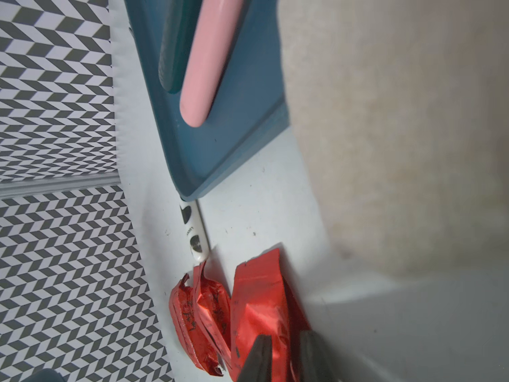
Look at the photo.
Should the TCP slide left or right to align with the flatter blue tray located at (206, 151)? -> left
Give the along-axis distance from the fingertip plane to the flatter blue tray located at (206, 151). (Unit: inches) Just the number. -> 2.8
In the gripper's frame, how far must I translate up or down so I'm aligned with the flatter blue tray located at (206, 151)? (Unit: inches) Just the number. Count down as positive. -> -2.2
